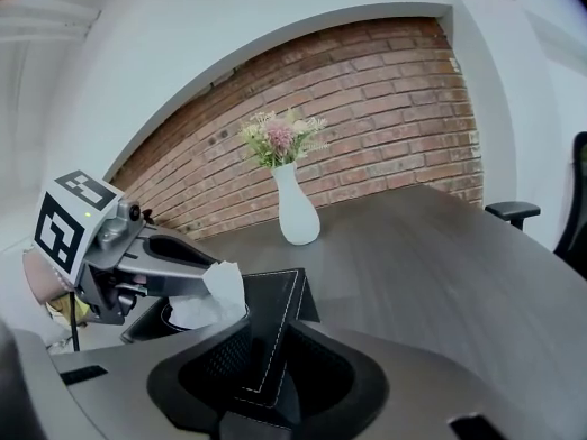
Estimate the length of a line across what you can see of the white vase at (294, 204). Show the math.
True size ≈ 7.6 cm
Edge pixels: (279, 209), (308, 200)
Size in the image = √((308 − 279)² + (209 − 200)²) = 30 px
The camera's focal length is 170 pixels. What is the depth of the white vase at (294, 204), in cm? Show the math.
Distance from the camera = focal length × true size ÷ size in the image = 170 × 7.6 ÷ 30 = 43.1 cm
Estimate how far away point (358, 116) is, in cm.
51.7
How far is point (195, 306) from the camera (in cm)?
15.7
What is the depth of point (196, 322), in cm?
14.1
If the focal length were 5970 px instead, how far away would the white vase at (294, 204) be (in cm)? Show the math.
Distance from the camera = focal length × true size ÷ size in the image = 5970 × 7.6 ÷ 30 = 1512.4 cm
